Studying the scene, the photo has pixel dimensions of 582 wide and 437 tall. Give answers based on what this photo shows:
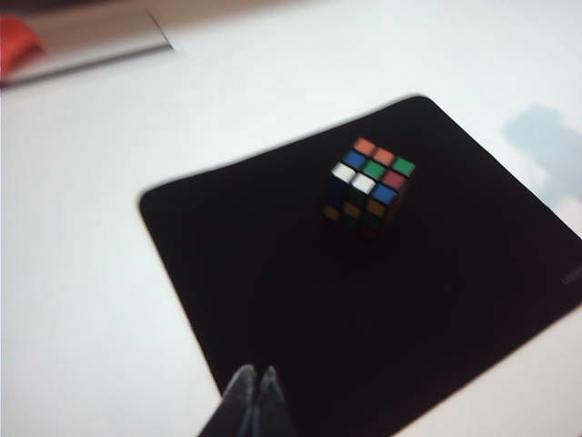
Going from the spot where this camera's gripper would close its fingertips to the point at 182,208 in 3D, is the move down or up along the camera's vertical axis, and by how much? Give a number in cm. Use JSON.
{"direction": "up", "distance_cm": 4.9}

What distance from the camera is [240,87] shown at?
0.499m

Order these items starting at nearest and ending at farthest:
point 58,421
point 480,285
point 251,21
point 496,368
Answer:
point 58,421 < point 496,368 < point 480,285 < point 251,21

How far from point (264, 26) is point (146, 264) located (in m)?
0.382

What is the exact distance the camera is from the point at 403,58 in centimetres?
55.6

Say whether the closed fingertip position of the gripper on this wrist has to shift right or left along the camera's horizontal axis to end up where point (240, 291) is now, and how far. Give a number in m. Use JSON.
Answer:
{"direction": "left", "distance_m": 0.040}

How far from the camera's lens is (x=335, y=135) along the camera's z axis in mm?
462

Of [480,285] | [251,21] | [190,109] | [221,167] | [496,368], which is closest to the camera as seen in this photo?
[496,368]

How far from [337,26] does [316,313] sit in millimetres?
429

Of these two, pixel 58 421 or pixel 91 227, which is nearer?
pixel 58 421

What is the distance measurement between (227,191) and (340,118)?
0.545ft

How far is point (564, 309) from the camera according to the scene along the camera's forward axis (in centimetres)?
36.0

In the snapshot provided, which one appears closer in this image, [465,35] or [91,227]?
[91,227]

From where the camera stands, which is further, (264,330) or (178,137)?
(178,137)

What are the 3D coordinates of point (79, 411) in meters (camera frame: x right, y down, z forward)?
(-0.155, 0.136, 0.293)

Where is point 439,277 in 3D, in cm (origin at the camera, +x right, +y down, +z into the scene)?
(12.6, 5.1, 37.0)

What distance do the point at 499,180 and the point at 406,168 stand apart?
14.3 cm

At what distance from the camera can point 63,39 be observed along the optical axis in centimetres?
52.3

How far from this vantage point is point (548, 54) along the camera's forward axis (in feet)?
1.936

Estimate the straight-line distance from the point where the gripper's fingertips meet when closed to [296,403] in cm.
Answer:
23.0

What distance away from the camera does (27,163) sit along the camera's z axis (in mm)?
412

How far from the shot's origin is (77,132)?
0.439m

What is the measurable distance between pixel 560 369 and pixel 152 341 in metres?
0.326

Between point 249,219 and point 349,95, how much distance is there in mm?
221

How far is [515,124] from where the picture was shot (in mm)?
499

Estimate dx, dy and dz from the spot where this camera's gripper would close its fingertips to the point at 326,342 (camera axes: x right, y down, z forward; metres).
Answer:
(0.031, 0.060, 0.235)

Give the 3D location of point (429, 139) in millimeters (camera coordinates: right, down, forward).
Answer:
(148, -91, 470)
